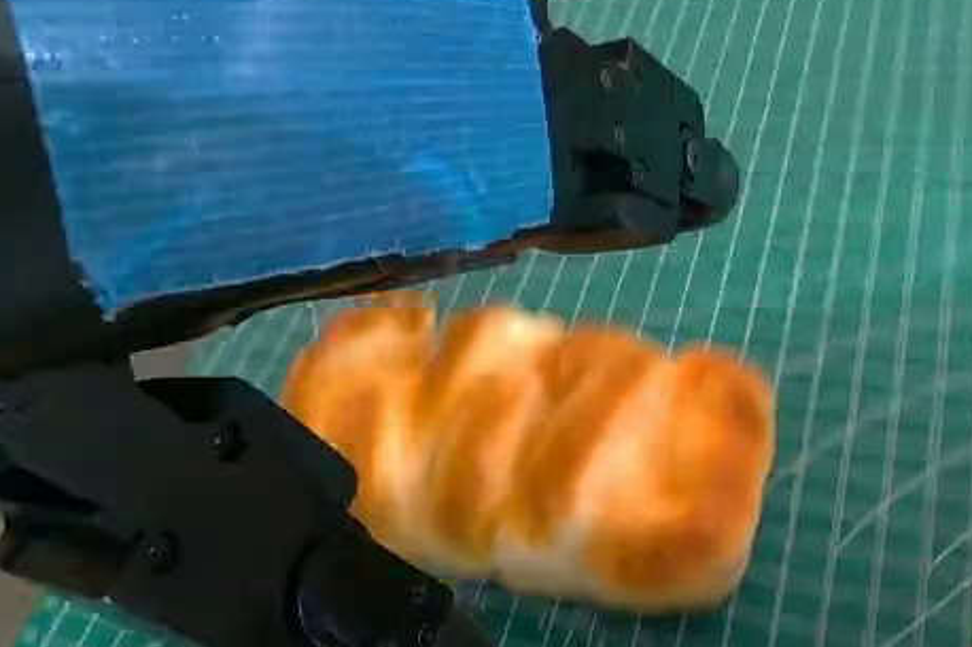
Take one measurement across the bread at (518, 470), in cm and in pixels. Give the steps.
True size ≈ 5.8 cm
Endpoints: (498, 578), (549, 317)
Size in pixels = √((549 - 498)² + (578 - 317)²) = 266 px
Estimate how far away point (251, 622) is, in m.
0.08
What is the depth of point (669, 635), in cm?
18.2
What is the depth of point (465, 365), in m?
0.18
